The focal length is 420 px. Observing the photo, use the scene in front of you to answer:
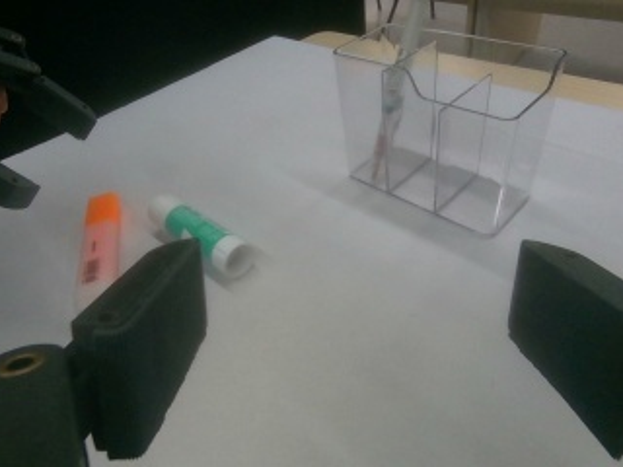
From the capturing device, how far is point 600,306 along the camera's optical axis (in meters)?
0.071

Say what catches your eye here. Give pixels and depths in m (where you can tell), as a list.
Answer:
- organizer (530, 107): 0.220 m
- highlighter (100, 250): 0.301 m
- glue stick (199, 234)

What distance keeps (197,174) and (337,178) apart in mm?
129

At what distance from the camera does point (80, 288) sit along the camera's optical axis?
27.6cm

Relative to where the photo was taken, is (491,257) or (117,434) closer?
(117,434)

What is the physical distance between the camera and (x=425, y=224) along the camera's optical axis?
0.292m

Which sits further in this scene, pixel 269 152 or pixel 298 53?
pixel 298 53

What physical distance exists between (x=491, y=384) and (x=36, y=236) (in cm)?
35.3

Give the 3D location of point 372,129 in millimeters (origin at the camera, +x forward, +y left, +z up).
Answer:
(291, -42, 72)

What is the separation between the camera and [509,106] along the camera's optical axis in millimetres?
269

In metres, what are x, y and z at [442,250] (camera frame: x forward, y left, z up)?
(0.272, -0.085, -0.011)

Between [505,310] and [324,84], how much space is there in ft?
1.115

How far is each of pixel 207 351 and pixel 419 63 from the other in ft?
0.741

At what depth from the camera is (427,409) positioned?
7.88 inches

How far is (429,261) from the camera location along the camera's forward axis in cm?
26.7

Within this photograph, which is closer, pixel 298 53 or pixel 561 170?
pixel 561 170

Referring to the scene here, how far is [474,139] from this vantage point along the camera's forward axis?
0.236 metres

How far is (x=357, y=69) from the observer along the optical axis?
269mm
